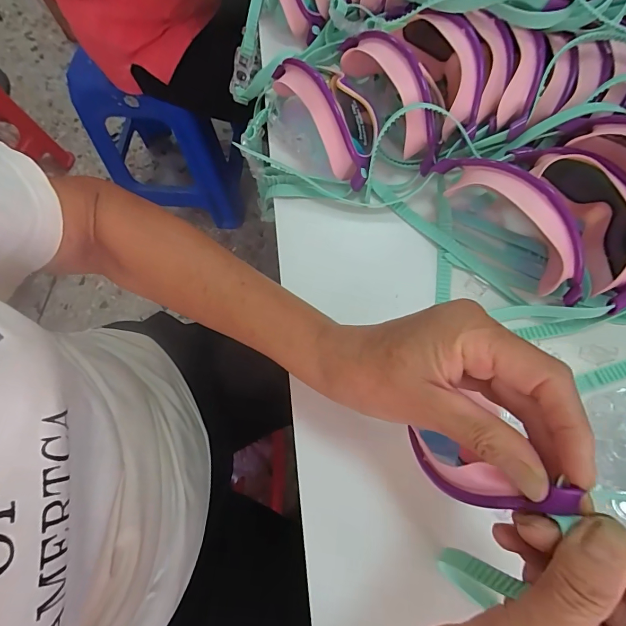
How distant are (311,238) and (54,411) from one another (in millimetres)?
242

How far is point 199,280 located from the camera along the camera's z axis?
28.2 cm

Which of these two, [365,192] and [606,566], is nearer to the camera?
[606,566]

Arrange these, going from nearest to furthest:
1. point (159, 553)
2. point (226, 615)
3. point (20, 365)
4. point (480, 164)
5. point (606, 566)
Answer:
point (606, 566)
point (20, 365)
point (480, 164)
point (159, 553)
point (226, 615)

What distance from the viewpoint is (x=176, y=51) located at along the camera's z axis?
2.280 ft

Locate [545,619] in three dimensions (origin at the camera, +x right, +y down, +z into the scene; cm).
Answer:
(8.9, 11.7, 14.6)

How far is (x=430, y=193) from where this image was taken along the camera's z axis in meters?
0.360

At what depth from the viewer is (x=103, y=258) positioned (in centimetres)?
30.8

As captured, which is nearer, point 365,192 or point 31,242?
point 31,242

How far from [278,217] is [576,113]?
264mm

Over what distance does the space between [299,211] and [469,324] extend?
0.222 m

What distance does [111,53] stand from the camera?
70.5 cm

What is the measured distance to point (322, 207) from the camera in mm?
362

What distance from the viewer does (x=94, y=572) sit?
0.246m

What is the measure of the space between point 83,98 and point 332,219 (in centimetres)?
80.1

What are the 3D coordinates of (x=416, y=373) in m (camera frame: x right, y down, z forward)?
(0.053, 0.031, 0.197)

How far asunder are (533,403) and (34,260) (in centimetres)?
31.7

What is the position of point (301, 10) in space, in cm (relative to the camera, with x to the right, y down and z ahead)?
(-1.2, -31.4, 39.9)

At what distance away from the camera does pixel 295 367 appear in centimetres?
24.3

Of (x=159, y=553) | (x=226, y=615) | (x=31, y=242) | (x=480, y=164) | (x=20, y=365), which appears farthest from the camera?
(x=226, y=615)

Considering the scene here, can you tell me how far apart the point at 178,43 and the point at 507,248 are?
0.682 meters

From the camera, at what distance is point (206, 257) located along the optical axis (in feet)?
0.950

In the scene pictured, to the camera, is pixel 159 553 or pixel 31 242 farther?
pixel 159 553
